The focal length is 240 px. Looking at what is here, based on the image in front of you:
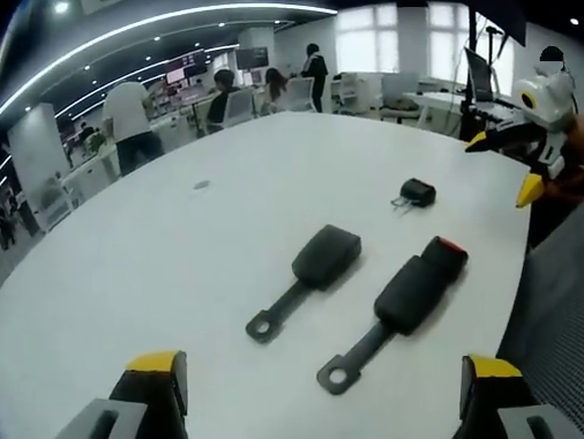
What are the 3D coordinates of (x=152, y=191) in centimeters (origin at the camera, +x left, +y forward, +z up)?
(37.0, 57.0, 8.0)

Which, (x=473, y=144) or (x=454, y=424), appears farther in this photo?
(x=473, y=144)

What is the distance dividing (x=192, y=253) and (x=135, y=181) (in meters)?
0.545

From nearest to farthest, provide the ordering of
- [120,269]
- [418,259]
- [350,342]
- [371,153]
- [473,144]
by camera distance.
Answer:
[350,342], [418,259], [473,144], [120,269], [371,153]

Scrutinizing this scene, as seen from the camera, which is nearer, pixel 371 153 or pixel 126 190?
pixel 371 153

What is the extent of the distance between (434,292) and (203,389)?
23.3cm

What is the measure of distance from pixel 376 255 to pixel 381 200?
131 mm

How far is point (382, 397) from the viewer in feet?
0.475

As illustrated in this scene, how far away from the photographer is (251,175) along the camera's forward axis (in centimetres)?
53.0

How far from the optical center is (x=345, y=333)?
0.664 ft

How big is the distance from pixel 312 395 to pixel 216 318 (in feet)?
0.418

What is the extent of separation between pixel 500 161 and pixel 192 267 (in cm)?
77.2

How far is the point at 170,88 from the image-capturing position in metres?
3.763

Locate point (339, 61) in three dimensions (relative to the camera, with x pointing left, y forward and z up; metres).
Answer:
(-0.904, 4.353, 3.383)

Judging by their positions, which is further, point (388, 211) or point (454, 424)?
point (388, 211)

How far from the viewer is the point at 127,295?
10.69 inches

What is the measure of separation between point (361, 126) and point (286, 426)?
84.5 centimetres

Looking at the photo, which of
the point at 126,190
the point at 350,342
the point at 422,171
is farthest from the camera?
the point at 126,190

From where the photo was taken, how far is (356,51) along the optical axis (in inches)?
157.72

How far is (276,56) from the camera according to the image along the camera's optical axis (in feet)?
17.375

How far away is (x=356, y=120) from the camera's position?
2.819ft

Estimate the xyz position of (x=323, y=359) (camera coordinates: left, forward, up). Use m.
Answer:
(-0.025, 0.183, -0.120)

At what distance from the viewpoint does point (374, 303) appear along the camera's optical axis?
8.23 inches
